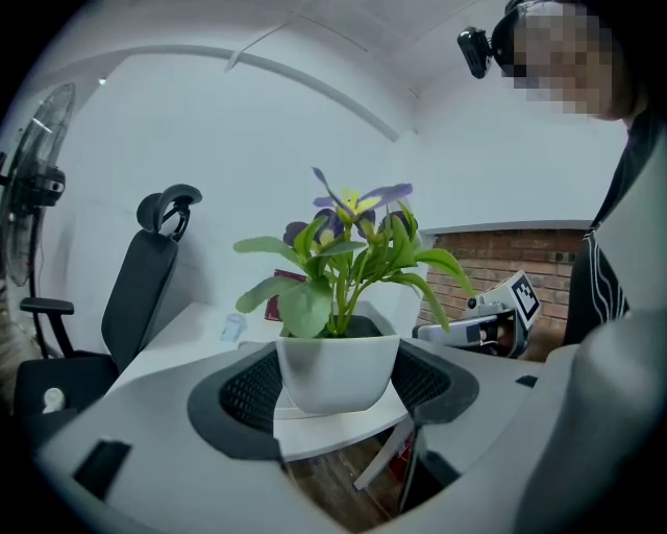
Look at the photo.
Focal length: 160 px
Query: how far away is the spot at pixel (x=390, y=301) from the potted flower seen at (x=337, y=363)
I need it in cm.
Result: about 87.9 centimetres
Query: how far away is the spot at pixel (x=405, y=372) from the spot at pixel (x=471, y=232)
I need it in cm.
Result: about 99.4 centimetres
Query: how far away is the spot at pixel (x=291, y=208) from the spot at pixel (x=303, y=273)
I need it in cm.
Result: about 30.7 centimetres
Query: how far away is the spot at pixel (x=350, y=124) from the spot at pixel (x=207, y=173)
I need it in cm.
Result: about 83.9 centimetres
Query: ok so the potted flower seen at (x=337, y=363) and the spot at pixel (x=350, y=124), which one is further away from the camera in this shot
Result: the spot at pixel (x=350, y=124)
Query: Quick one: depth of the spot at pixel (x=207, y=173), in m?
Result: about 0.491 metres
